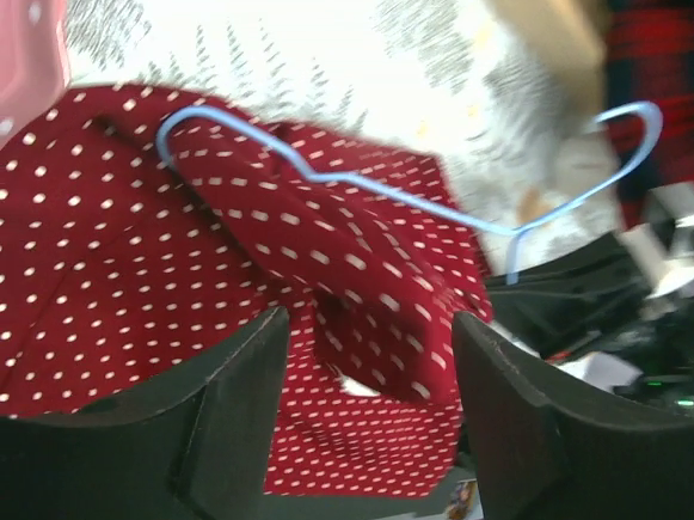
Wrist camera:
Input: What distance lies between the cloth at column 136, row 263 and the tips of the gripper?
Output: 159 mm.
